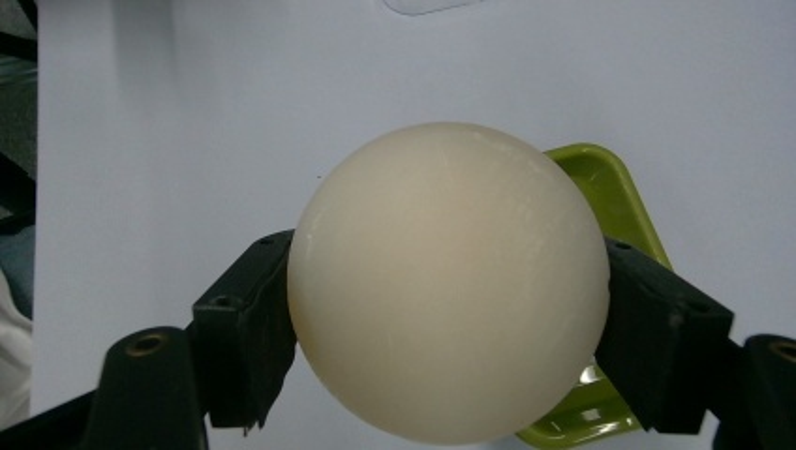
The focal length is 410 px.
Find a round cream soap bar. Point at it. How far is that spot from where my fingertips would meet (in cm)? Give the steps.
Where the fingertips would meet: pixel (429, 248), depth ≈ 11.2 cm
Round cream soap bar: pixel (449, 263), depth ≈ 7.4 cm
Ahead = object depth - fingertip depth = 7.4 - 11.2 = -3.8 cm
Right of the fingertips ≈ 0.1 cm
Down from the fingertips ≈ 0.0 cm
Total distance = √(ahead² + right² + down²) = √((-3.8)² + 0.1² + 0.0²) = 3.8 cm
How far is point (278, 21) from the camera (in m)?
0.284
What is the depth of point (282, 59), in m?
0.274
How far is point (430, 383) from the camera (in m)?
0.075
